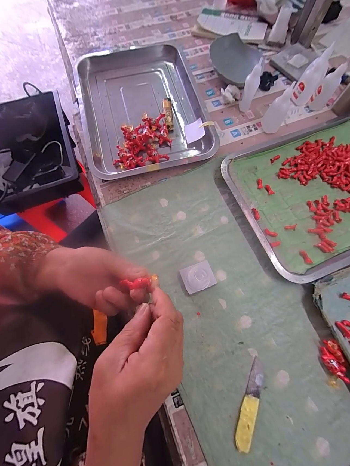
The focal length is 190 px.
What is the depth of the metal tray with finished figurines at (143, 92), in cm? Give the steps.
Edge pixels: (82, 133), (205, 107)
True span across the view ≈ 28.2 cm
Apparent span = √((205 - 82)² + (133 - 107)²) = 126 px
Depth = focal length · true span / apparent span = 190 · 28.2 / 126 = 42.5 cm
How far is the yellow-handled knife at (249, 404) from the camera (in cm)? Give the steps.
Edge pixels: (259, 360), (240, 452)
True span across the view ≈ 12.8 cm
Apparent span = √((259 - 240)² + (452 - 360)²) = 94 px
Depth = focal length · true span / apparent span = 190 · 12.8 / 94 = 25.9 cm
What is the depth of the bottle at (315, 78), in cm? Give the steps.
Edge pixels: (334, 42), (293, 103)
True span across the view ≈ 15.7 cm
Apparent span = √((334 - 293)² + (103 - 42)²) = 73 px
Depth = focal length · true span / apparent span = 190 · 15.7 / 73 = 40.9 cm
